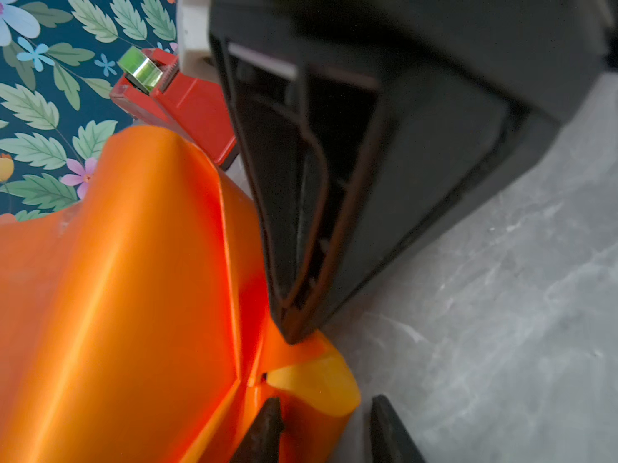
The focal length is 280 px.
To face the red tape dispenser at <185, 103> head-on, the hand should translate 10.5 centimetres left and 8.7 centimetres up.
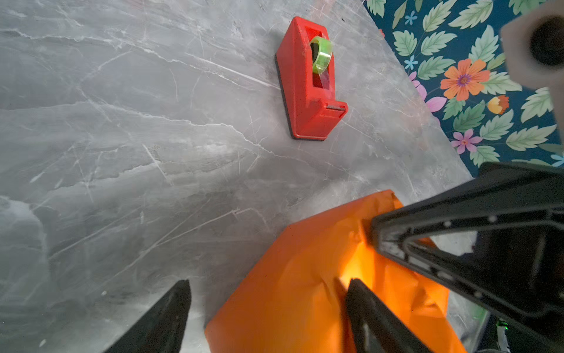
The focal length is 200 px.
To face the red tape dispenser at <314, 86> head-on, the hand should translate 5.7 centimetres right and 7.0 centimetres up.
